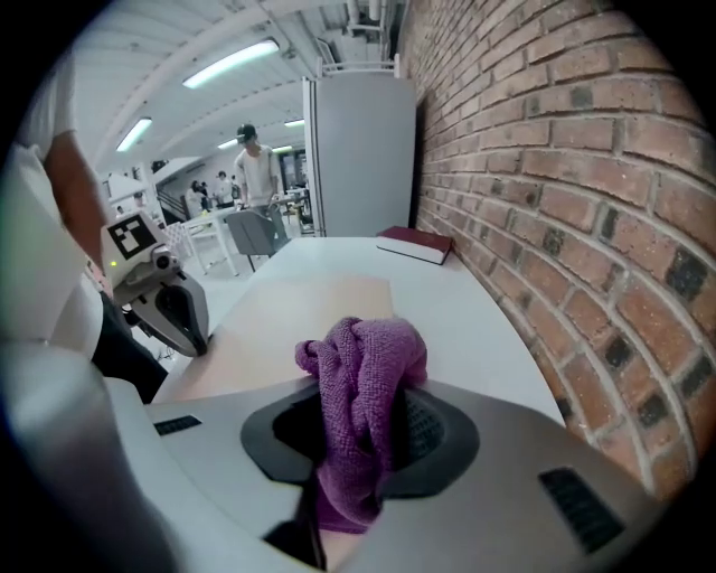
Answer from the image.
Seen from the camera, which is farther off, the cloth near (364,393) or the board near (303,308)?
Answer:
board
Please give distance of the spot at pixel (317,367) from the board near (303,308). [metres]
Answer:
0.145
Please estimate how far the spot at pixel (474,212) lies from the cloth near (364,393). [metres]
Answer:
0.537
